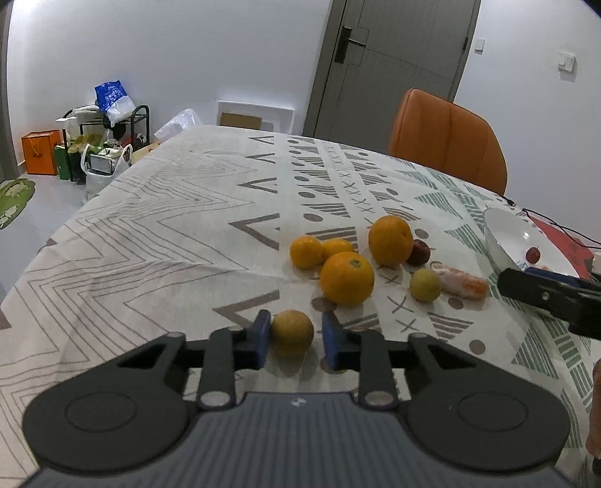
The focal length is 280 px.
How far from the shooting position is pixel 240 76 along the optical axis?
136.1 cm

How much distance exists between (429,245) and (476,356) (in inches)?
5.25

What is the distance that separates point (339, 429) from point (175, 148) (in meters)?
0.393

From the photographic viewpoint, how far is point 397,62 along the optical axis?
4.241 ft

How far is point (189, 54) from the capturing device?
1.243 metres

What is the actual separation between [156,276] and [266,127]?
5.140 feet

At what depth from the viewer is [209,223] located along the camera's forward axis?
227mm

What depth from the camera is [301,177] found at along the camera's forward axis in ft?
1.103

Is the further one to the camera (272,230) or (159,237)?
(272,230)

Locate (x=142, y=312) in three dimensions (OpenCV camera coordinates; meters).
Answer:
(-0.096, 0.038, 0.151)

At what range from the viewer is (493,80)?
1.011 meters

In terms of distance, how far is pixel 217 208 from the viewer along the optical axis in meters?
0.246

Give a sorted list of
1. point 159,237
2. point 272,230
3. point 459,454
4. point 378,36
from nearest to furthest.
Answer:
1. point 459,454
2. point 159,237
3. point 272,230
4. point 378,36

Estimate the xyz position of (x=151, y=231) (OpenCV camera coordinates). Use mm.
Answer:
(-120, -16, 208)

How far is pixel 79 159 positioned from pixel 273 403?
2.061 metres

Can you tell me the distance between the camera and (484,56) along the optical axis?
104.0 centimetres

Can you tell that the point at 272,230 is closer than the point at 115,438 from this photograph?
No

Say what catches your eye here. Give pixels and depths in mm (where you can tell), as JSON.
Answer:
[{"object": "patterned tablecloth", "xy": [169, 233], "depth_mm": 210}, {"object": "black cable", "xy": [551, 221]}, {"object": "small yellow-brown fruit", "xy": [292, 330], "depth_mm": 134}, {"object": "yellow-green fruit", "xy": [425, 285], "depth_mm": 203}, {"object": "dark red fruit", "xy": [419, 252], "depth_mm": 240}]
